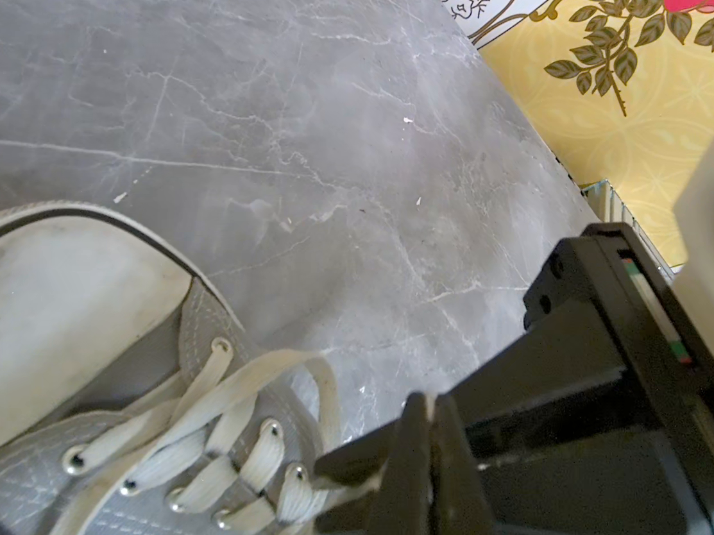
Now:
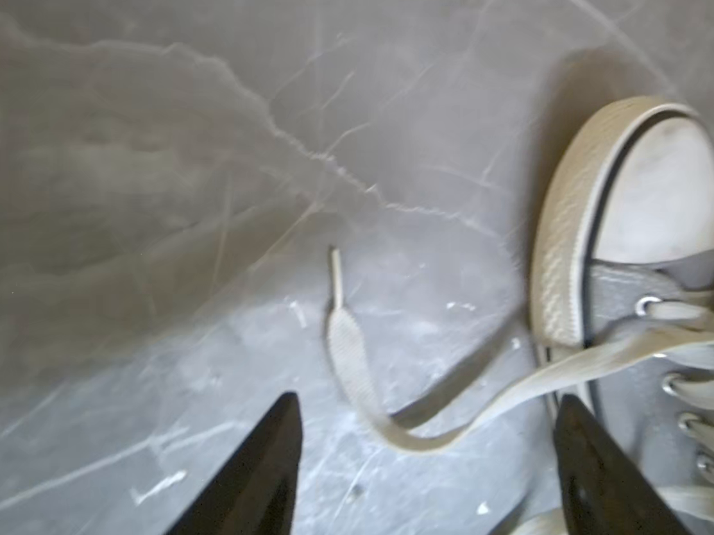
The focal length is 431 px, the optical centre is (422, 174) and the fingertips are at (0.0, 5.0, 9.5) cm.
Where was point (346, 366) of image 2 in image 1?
out of view
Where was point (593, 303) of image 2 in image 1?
out of view
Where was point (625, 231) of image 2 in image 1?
out of view
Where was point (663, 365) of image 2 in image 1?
[155, 494]
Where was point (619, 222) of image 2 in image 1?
out of view
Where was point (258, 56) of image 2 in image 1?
out of view
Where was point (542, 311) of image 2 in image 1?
out of view
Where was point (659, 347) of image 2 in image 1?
[98, 499]
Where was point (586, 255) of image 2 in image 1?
out of view
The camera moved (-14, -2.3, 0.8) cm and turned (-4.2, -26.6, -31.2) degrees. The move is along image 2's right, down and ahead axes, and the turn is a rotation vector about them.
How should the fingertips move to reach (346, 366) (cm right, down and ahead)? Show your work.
In image 1: out of view, so can't triangulate
Estimated depth ≈ 14.7 cm
Right of the camera ≈ -2.6 cm
Down from the camera ≈ 6.2 cm
From the fingertips = (right, down, depth) - fingertips = (-2.6, 6.2, 14.7) - (0.0, 5.0, 9.5) = (-2.6, 1.2, 5.2) cm
Between the fingers? no
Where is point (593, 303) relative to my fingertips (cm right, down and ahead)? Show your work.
In image 1: out of view, so can't triangulate
Estimated depth ≈ 15.8 cm
Right of the camera ≈ 6.3 cm
Down from the camera ≈ 4.4 cm
From the fingertips = (right, down, depth) - fingertips = (6.3, 4.4, 15.8) - (0.0, 5.0, 9.5) = (6.3, -0.6, 6.3) cm
Between the fingers? no
